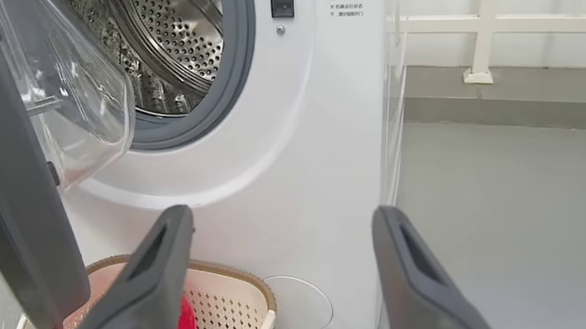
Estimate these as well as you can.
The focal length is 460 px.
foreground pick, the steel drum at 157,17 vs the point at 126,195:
the point at 126,195
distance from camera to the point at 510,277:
70 centimeters
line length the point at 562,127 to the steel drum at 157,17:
94 centimeters
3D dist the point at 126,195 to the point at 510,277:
57 centimeters
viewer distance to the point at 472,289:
69 centimeters
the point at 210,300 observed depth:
59 centimeters
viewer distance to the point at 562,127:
110 centimeters
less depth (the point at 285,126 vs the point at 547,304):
the point at 285,126
